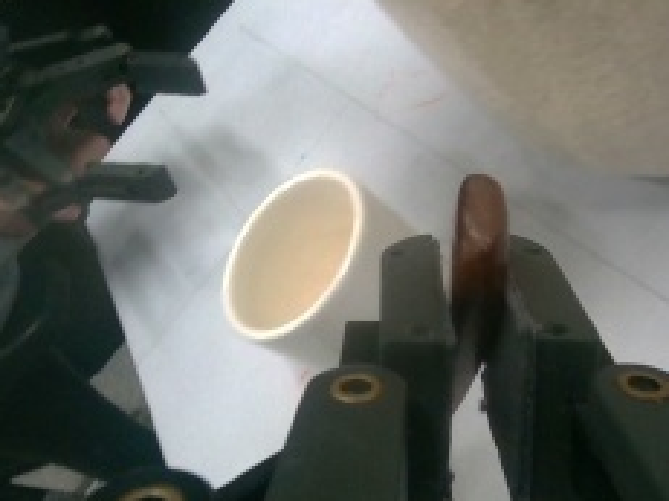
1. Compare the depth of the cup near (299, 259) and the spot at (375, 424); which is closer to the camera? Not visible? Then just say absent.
The spot at (375, 424).
